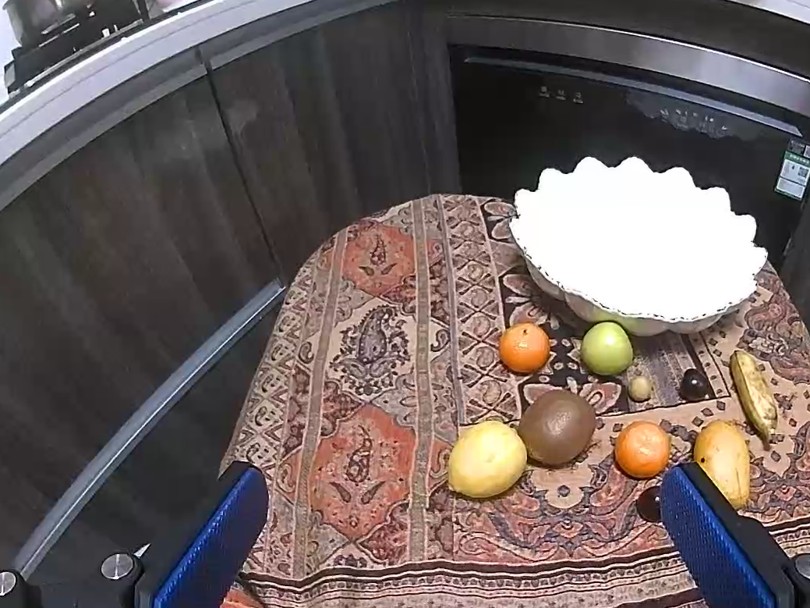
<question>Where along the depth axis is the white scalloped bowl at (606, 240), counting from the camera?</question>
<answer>56.1 cm</answer>
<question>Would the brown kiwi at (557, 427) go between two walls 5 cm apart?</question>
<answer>no</answer>
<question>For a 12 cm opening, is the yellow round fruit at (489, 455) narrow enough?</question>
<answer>yes</answer>
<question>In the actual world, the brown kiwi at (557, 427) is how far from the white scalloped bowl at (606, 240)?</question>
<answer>29.3 cm</answer>
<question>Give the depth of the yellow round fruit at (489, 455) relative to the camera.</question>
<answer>33.8 cm</answer>
